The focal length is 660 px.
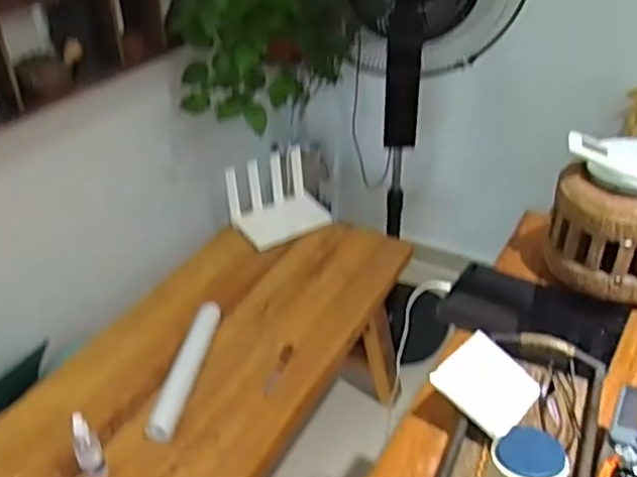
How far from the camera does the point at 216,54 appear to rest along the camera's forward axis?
5.388 feet

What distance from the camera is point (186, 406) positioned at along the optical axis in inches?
47.25

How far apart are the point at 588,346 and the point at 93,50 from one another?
1.121m

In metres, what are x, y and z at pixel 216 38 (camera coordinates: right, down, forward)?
(-0.240, -0.470, 1.619)

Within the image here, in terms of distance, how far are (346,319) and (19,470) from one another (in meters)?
0.680

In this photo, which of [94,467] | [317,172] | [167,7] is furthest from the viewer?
[317,172]

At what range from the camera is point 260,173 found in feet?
5.689

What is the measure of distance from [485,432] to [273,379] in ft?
1.946

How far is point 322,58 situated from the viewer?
1701 millimetres

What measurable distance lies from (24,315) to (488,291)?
1.181 metres

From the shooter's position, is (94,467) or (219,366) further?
(219,366)

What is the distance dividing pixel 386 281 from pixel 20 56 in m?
0.895

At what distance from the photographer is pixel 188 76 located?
5.602ft

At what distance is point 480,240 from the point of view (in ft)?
7.497

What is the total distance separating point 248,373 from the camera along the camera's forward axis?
1287mm

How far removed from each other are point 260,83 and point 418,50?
41.3 centimetres

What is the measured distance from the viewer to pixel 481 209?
7.639 ft

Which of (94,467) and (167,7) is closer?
(94,467)

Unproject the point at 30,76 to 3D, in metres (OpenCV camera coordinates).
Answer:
(-0.563, -0.315, 1.342)

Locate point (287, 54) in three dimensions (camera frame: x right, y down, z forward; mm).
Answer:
(-78, -464, 1731)

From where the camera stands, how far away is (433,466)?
75.1 centimetres

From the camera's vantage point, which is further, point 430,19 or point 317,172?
point 317,172

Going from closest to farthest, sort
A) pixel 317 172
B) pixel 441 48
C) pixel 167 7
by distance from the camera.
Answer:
1. pixel 441 48
2. pixel 167 7
3. pixel 317 172
